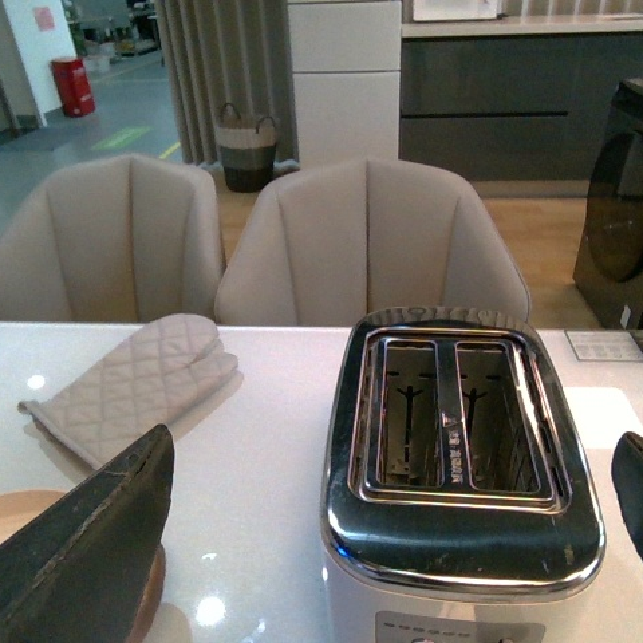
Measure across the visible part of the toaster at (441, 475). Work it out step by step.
Physical size ~ 14.9 cm
Edges: (324, 475), (590, 475)
Apparent size = 590 - 324 = 266 px
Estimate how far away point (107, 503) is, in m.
0.076
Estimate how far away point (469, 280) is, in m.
0.862
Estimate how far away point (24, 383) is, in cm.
67.9
